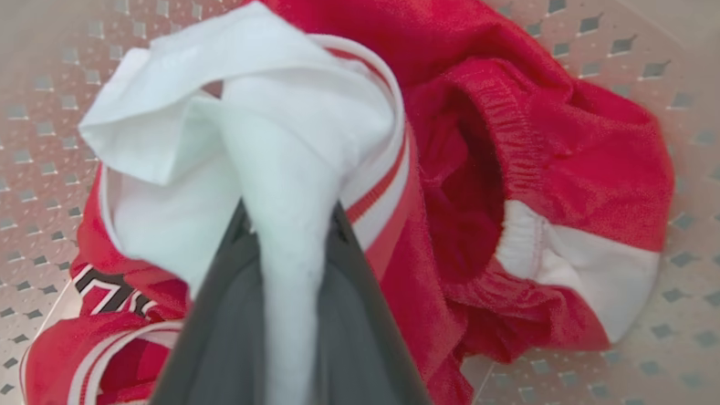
The spot at (549, 356) appears at a camera distance of 20 centimetres.
Taking depth into account, the spot at (545, 285) and the spot at (48, 247) are 19 centimetres apart.
For the spot at (506, 382) versus the spot at (545, 285), the deeper object is the spot at (506, 382).
Along the camera's viewing axis, the spot at (717, 263) is 16 centimetres out.
The camera sees the spot at (13, 282) at a depth of 15 centimetres.
